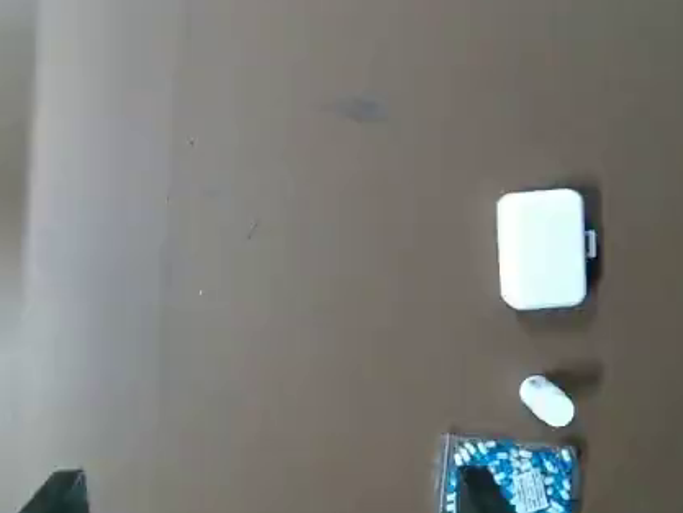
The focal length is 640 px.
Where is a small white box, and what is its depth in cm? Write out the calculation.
Position in the image: (544, 236)
Endpoints: (542, 190), (550, 308)
Size in pixels = √((550 − 542)² + (308 − 190)²) = 118 px
Real size ≈ 10.7 cm
Distance from the camera = focal length × real size ÷ size in pixels = 640 × 10.7 ÷ 118 = 58.0 cm
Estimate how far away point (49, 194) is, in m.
0.593
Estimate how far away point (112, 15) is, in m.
0.577
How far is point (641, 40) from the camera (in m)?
0.591
